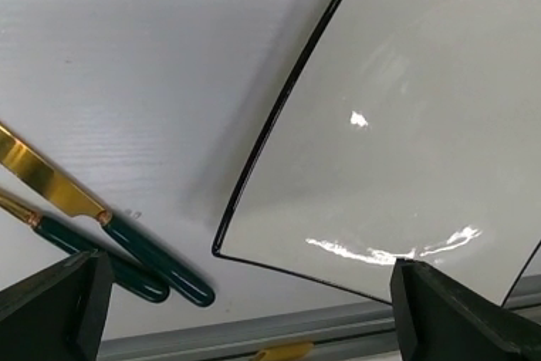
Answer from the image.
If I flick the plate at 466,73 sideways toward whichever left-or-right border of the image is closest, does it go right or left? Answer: right
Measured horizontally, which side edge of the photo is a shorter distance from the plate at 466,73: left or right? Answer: right
